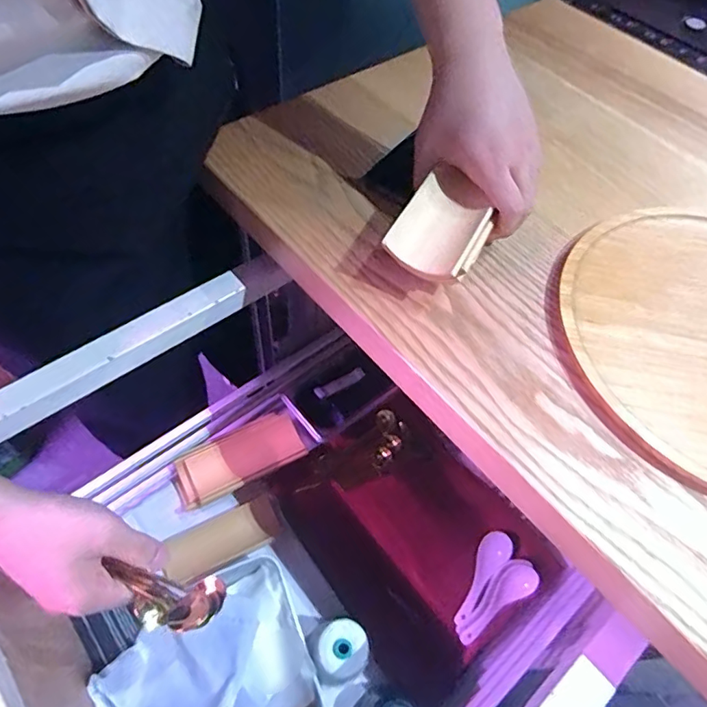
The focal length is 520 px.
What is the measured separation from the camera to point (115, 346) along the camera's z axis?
1.562 ft

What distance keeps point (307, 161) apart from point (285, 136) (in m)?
0.04

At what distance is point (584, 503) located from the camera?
13.84 inches

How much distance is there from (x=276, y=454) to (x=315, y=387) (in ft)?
0.41

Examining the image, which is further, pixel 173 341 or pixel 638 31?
pixel 638 31

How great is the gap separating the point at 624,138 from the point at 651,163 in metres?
0.05

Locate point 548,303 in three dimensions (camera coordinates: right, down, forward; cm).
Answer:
(16.7, -4.3, 44.5)

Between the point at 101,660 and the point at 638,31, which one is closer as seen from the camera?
the point at 101,660

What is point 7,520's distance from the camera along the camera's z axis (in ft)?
1.12

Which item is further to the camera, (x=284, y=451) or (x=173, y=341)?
(x=284, y=451)

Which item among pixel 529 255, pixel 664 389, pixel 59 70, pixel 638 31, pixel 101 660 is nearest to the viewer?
pixel 59 70

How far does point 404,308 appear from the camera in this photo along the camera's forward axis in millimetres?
431

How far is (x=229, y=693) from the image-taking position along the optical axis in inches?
21.50

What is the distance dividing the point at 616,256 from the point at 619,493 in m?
0.22

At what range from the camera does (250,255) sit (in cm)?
60.2

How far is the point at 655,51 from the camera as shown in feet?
2.26

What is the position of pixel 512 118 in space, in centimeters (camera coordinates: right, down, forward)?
(12.2, -18.0, 39.7)

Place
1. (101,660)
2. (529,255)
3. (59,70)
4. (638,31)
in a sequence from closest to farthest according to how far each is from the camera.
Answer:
(59,70), (529,255), (101,660), (638,31)

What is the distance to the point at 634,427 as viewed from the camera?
14.74 inches

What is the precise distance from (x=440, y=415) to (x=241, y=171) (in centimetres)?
30.2

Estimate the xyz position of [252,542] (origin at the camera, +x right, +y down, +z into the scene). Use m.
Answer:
(-0.139, 0.261, 0.715)

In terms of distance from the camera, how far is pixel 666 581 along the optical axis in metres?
0.33

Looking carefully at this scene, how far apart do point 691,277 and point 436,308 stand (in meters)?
0.24
